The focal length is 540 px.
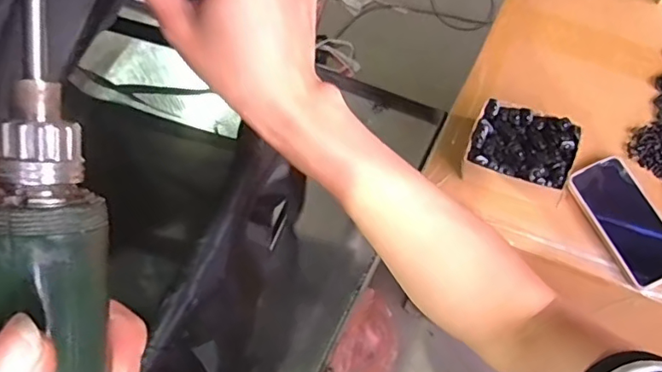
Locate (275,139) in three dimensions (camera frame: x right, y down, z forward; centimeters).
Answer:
(-2.9, -2.6, 32.8)

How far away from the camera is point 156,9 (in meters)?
0.307

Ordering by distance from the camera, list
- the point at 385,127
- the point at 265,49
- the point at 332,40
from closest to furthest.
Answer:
1. the point at 265,49
2. the point at 385,127
3. the point at 332,40

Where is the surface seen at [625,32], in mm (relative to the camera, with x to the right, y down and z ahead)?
(407, -216, 705)

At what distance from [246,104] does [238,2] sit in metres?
0.053

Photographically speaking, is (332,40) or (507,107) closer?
(507,107)

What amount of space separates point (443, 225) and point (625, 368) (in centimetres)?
13.9

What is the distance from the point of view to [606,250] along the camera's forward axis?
0.580 m

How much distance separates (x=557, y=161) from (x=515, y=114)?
0.081 m

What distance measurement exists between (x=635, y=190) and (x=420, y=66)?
1315 millimetres

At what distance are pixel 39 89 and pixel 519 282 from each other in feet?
0.903

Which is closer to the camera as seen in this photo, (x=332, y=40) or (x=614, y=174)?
(x=614, y=174)

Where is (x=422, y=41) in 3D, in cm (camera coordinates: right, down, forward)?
(30.9, -47.5, 181.2)

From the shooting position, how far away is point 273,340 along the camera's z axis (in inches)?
29.27

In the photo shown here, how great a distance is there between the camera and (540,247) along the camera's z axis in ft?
1.999

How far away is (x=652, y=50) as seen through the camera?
2.247 feet

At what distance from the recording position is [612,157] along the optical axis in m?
0.623

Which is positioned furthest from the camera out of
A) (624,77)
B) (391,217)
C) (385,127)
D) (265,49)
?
(385,127)

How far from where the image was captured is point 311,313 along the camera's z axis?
2.613ft

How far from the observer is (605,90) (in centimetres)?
67.3

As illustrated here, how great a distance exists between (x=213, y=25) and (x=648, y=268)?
0.522m

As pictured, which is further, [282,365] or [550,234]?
[282,365]

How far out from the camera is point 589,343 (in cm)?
29.8
